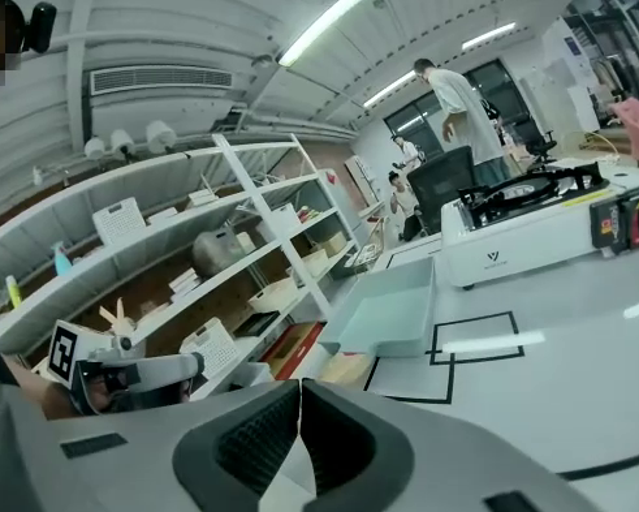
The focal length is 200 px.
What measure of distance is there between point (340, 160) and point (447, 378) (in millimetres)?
4804

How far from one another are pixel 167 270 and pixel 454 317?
1785 mm

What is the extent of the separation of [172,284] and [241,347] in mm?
523

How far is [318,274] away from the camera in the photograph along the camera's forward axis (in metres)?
1.578

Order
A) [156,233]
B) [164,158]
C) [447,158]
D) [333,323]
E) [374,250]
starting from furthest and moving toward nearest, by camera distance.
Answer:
1. [374,250]
2. [447,158]
3. [164,158]
4. [156,233]
5. [333,323]

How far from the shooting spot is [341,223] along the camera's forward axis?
2.252 m

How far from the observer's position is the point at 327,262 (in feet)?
5.484

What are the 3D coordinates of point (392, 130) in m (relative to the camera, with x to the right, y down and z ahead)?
(1.871, -3.207, 4.570)

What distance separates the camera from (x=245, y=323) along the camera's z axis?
4.047 ft

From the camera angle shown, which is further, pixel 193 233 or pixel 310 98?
pixel 310 98

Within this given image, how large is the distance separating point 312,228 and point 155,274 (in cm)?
178.7

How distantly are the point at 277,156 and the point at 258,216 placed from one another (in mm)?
709

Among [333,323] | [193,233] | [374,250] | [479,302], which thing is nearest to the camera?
[479,302]

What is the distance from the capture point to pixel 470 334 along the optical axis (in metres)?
0.186

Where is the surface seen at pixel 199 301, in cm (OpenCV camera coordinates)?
(-98.4, 35.8, 141.2)

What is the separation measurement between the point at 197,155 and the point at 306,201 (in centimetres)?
138.9

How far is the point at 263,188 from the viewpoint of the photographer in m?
1.506

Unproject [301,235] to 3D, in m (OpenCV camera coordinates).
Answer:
(-0.234, -0.272, 2.542)

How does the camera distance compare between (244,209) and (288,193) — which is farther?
(288,193)

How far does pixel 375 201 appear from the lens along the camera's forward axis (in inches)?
166.33

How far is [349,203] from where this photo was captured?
8.272ft

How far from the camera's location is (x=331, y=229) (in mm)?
2362
